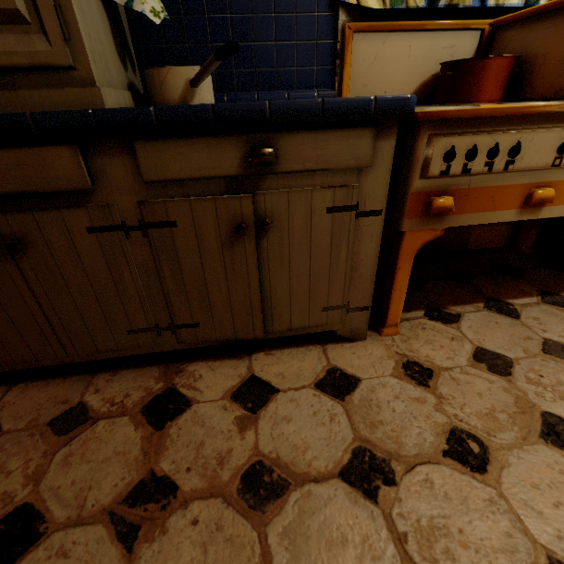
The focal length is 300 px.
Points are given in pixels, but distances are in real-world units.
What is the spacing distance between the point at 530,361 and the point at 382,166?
0.87 meters

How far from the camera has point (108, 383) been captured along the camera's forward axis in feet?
3.34

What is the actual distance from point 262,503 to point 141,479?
32 centimetres

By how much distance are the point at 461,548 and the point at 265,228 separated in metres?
0.85

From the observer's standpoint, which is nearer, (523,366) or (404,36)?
(523,366)

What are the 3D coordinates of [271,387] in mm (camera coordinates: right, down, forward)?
(-37, 351, 981)

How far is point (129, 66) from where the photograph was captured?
1.03 metres

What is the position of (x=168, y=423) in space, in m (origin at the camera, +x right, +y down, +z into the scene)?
(-0.34, 0.42, 0.88)

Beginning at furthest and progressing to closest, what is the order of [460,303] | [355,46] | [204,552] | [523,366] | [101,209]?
[460,303], [355,46], [523,366], [101,209], [204,552]

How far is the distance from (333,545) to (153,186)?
93 centimetres

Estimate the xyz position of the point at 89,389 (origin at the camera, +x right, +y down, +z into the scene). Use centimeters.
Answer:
(-66, 37, 100)

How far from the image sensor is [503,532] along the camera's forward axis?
0.64 m

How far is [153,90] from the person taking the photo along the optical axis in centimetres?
97

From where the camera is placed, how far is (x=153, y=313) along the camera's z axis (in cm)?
96

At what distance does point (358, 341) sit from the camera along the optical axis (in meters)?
1.16

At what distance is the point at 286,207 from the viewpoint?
0.84m

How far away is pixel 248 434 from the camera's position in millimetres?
845

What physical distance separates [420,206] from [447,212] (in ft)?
0.33

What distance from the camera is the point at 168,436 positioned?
2.77 ft

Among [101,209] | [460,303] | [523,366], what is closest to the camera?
[101,209]

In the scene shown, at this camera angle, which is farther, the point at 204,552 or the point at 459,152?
the point at 459,152

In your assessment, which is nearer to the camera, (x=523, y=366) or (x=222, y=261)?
(x=222, y=261)

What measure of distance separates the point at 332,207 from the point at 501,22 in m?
1.10
